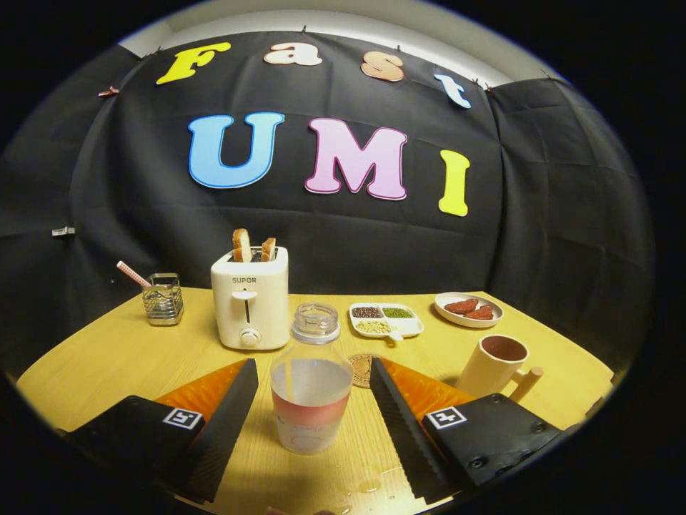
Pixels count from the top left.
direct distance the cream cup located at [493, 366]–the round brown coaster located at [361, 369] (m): 0.190
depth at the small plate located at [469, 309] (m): 0.541
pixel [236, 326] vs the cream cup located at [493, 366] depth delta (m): 0.113
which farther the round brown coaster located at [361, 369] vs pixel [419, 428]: round brown coaster located at [361, 369]
